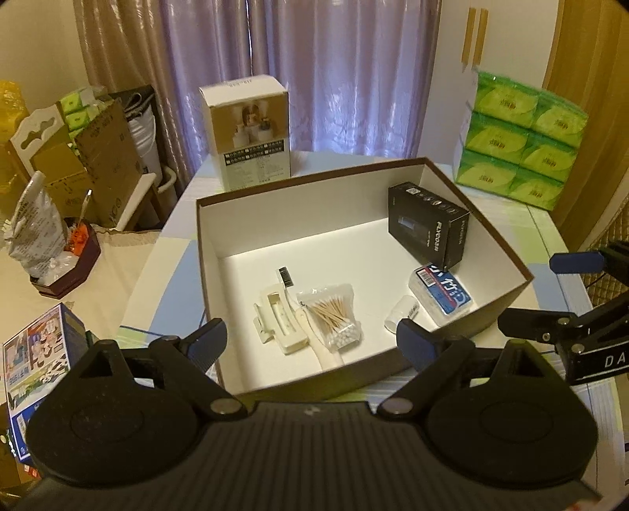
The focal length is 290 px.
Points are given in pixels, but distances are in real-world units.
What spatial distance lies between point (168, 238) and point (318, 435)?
18.97 inches

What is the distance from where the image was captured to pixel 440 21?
2.885 feet

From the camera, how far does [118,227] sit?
94.2 centimetres

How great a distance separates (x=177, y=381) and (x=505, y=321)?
0.582ft

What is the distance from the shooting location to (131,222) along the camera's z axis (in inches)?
40.27

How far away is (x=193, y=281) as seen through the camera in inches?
15.92

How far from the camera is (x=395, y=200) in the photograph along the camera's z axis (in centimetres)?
41.8

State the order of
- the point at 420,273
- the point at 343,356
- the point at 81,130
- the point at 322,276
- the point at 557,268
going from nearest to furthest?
the point at 557,268
the point at 343,356
the point at 420,273
the point at 322,276
the point at 81,130

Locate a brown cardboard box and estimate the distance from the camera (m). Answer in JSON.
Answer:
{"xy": [507, 252], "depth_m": 0.298}

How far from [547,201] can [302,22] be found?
119.5 centimetres

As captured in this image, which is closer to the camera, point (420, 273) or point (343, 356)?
point (343, 356)

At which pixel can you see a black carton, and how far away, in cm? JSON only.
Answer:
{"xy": [429, 228], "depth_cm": 36.7}

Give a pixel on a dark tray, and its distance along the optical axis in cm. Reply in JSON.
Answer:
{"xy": [67, 271], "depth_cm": 66.9}

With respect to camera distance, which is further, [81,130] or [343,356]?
[81,130]

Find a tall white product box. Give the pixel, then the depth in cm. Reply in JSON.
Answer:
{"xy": [248, 130], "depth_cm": 44.8}

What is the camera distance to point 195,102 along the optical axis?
4.224 ft

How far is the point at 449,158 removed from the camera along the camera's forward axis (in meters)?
1.085

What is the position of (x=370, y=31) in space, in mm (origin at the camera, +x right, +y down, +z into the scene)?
(254, -966, 1005)

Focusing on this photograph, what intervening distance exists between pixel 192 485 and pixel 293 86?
1.477 meters

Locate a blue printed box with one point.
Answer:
(35, 374)

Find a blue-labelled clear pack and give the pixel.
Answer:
(442, 293)

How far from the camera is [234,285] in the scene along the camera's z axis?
400 mm

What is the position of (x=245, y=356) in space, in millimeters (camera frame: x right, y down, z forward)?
(-80, 128, 332)
